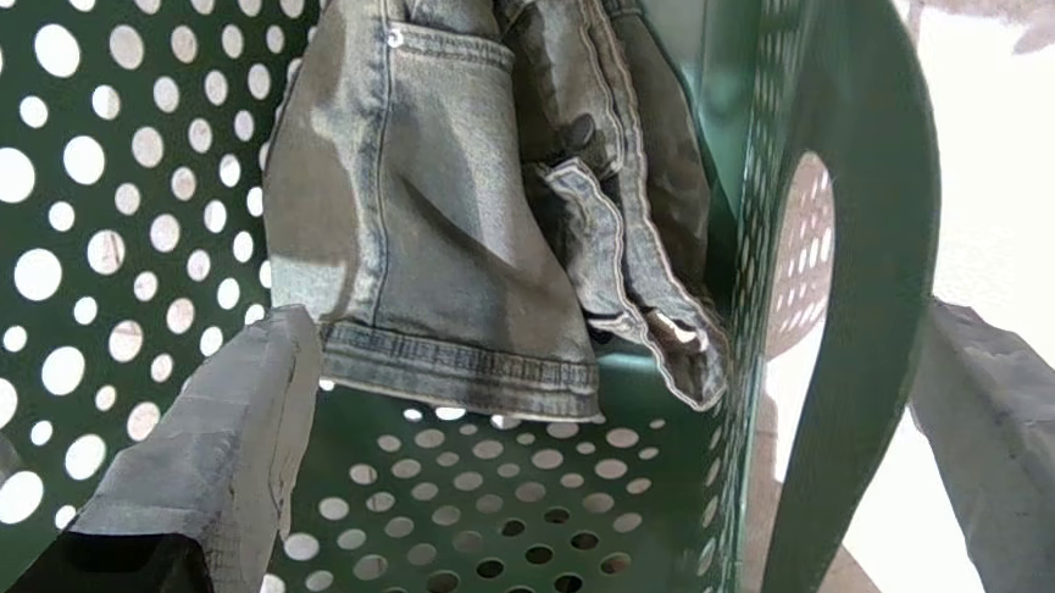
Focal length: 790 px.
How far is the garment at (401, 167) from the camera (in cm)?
37.8
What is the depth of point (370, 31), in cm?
34.2
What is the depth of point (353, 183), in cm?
35.9
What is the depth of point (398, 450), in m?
0.45
